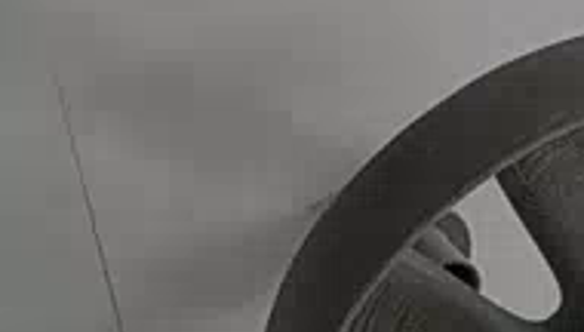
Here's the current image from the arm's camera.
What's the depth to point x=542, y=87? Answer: Close to 21.4 cm.
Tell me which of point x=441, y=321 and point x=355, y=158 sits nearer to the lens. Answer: Point x=441, y=321, I think.
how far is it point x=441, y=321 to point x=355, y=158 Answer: ~22.4 cm
